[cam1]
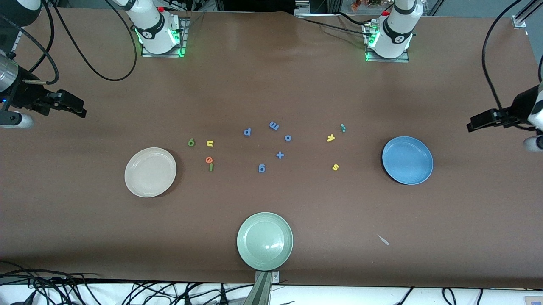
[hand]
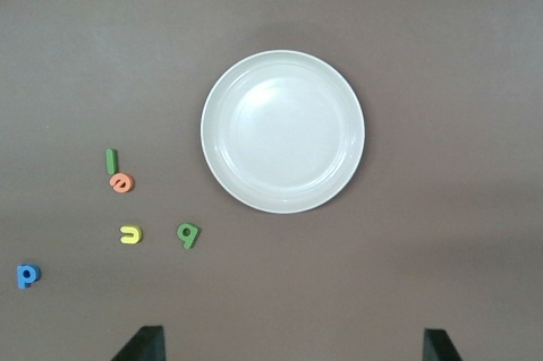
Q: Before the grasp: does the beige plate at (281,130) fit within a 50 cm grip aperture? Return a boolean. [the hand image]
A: true
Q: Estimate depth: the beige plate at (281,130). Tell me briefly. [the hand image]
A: 55.2 cm.
